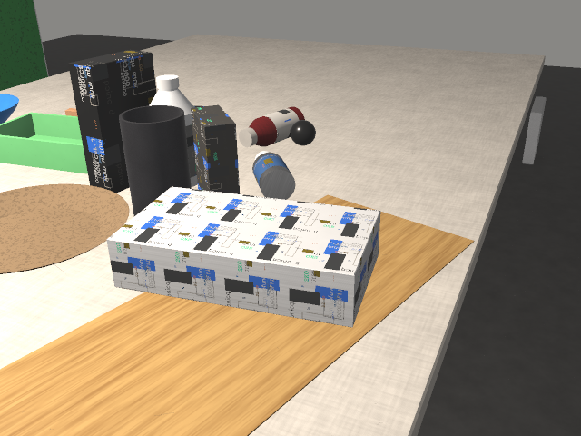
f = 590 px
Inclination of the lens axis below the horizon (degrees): 26
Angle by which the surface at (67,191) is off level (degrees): 29
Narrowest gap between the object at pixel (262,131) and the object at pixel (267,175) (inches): 4
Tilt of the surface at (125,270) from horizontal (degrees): 90
